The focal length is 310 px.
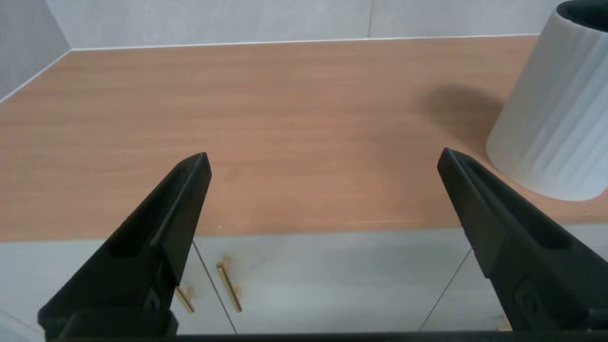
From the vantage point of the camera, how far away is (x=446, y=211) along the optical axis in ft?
1.265

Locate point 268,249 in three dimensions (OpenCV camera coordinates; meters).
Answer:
(-0.047, 0.099, 0.409)

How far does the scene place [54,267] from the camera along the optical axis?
419mm

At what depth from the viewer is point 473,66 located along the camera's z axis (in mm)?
699

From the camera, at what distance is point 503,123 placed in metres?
0.425

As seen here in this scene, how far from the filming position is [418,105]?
57.5cm

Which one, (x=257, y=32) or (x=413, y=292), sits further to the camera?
(x=257, y=32)

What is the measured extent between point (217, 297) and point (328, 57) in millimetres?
579

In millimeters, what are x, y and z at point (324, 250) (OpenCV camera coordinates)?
(27, 102, 418)

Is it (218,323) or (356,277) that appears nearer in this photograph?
(356,277)

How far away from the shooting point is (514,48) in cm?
77.4

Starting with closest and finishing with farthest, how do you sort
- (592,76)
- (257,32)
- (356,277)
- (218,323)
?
1. (592,76)
2. (356,277)
3. (218,323)
4. (257,32)

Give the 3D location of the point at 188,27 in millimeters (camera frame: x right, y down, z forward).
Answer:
(-295, -377, 782)

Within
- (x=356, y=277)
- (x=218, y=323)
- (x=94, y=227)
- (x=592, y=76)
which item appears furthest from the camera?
(x=218, y=323)

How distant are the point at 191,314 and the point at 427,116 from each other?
57.2 centimetres

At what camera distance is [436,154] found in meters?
0.468

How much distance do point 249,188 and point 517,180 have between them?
1.191ft

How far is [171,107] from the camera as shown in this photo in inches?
22.75

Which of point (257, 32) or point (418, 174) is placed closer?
point (418, 174)

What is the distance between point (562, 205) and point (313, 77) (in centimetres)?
48.6

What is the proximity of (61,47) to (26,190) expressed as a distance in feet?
1.788

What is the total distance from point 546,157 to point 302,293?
0.403m

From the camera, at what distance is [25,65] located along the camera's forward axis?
678 mm
